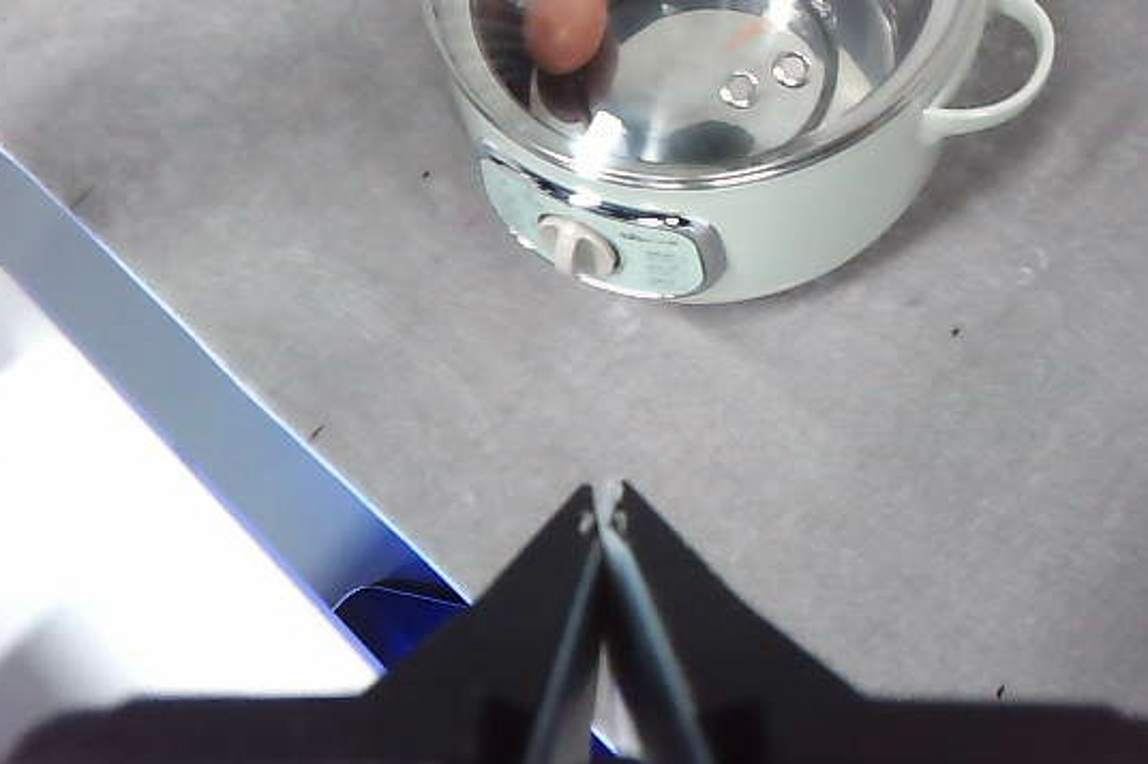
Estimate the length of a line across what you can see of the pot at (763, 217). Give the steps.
Physical span: about 25.0 cm
Opposite edges: (442, 58), (1054, 58)
Span in pixels = 1054 - 442 = 612 px
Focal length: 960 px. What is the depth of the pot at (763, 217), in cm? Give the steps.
Distance from the camera = focal length * physical span / span in pixels = 960 * 25.0 / 612 = 39.2 cm
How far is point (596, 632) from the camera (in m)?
0.115
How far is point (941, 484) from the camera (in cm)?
45.1
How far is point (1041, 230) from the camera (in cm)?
48.9
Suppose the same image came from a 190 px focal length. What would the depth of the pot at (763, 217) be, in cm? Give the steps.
Distance from the camera = focal length * physical span / span in pixels = 190 * 25.0 / 612 = 7.8 cm
